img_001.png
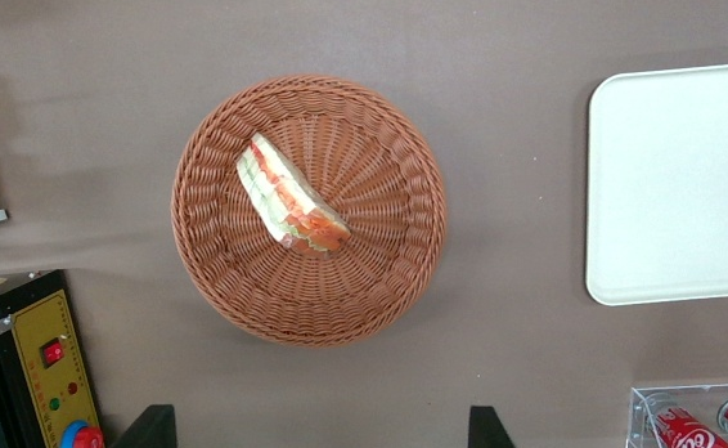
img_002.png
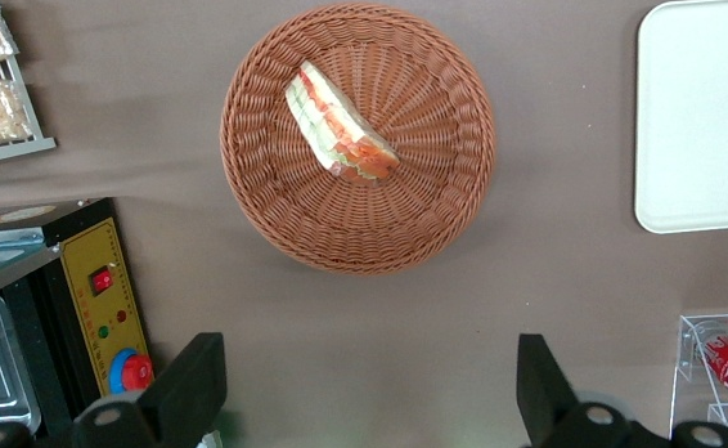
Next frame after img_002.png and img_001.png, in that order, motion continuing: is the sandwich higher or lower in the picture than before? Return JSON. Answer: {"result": "lower"}
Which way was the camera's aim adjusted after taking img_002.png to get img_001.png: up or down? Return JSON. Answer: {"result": "up"}
